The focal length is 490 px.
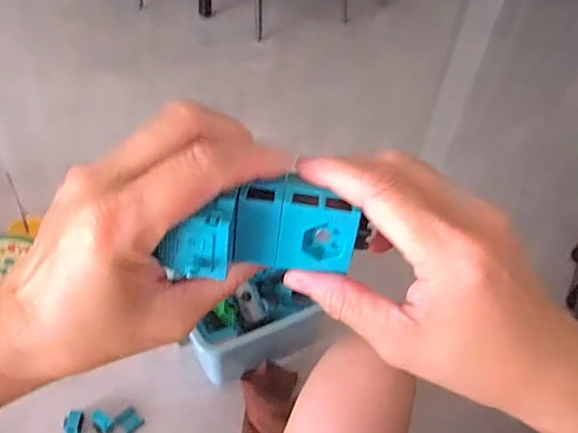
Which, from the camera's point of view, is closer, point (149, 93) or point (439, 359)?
point (439, 359)

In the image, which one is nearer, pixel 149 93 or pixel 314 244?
pixel 314 244

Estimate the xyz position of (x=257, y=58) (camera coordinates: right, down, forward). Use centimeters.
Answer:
(-11.8, -58.8, 185.9)

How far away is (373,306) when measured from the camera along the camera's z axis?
20.2 cm

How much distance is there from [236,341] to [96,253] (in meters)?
0.64

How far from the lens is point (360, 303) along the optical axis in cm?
20.4

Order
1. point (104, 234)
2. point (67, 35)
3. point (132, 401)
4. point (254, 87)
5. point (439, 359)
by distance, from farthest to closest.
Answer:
point (67, 35)
point (254, 87)
point (132, 401)
point (439, 359)
point (104, 234)

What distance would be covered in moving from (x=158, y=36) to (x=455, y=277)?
1870 mm

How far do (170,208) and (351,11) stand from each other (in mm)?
2113

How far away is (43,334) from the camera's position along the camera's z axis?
0.602 feet

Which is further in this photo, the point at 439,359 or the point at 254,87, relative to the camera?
the point at 254,87

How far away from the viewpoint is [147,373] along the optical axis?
34.05 inches

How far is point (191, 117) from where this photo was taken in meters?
0.19

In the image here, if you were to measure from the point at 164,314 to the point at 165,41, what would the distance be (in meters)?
1.81

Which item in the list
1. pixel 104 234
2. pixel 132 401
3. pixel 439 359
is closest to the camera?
pixel 104 234

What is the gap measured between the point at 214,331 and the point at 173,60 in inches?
49.79

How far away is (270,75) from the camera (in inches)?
72.37

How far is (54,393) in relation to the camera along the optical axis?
794mm

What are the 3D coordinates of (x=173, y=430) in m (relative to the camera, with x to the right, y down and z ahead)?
(-0.191, 0.353, 0.809)

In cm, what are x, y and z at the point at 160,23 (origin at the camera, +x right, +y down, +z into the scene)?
(-46.7, -70.1, 182.6)

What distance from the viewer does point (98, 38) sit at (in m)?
2.14

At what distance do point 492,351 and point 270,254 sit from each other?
0.10 m

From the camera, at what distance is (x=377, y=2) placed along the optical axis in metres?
2.06
